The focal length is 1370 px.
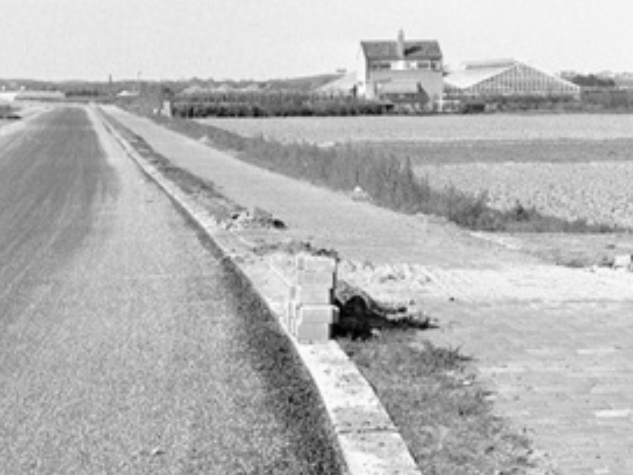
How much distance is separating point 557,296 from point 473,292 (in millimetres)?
661

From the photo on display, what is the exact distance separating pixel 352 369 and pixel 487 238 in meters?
8.91

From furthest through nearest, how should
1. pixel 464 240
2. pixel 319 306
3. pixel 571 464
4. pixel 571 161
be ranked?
pixel 571 161
pixel 464 240
pixel 319 306
pixel 571 464

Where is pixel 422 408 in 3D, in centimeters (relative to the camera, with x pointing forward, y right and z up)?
(677, 50, -83)

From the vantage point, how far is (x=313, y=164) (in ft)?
99.0

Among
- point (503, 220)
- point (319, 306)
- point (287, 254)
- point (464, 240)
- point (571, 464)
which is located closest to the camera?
point (571, 464)

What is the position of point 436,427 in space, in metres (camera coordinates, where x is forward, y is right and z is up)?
(6.40, 0.54, -0.86)

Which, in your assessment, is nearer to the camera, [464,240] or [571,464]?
[571,464]

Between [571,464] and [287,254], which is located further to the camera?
[287,254]

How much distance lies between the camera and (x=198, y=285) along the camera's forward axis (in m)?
11.7

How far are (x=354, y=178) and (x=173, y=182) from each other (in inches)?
131

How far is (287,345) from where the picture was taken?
875 cm

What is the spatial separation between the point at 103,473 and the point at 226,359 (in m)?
2.69

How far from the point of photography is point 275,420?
22.0 ft

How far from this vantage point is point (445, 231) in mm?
16573

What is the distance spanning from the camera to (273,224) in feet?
54.8

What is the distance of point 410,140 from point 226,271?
4629 centimetres

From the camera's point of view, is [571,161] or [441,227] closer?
[441,227]

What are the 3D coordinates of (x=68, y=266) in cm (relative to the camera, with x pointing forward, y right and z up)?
(1281, -234, -28)

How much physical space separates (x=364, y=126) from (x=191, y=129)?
18319mm

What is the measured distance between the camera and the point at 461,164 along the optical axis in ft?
132

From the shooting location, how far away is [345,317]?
29.7ft

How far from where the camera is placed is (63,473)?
5.62m
